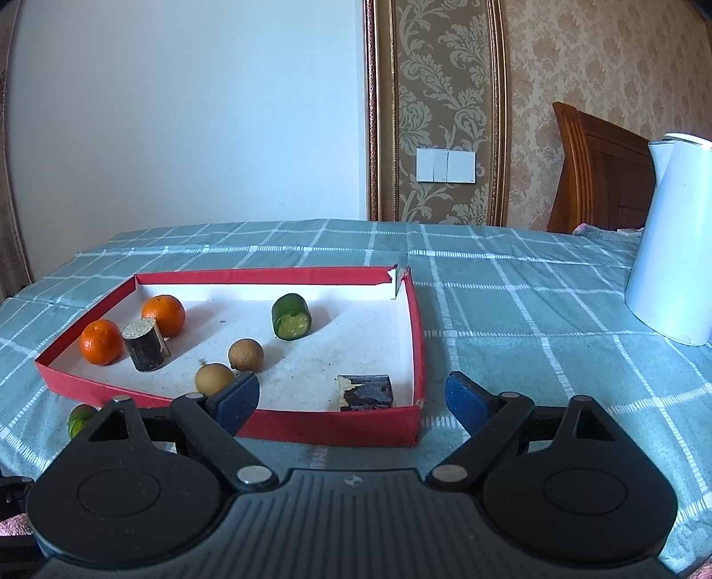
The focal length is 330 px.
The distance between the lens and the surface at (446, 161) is 32.0 inches.
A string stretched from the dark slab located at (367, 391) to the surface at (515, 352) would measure 6.1 inches.
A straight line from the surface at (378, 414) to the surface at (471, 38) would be 38.2 inches long.
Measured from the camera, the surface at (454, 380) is 4.7 inches away.
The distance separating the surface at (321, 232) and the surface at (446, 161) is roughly 18.1 inches.
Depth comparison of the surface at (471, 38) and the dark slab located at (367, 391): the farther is the surface at (471, 38).
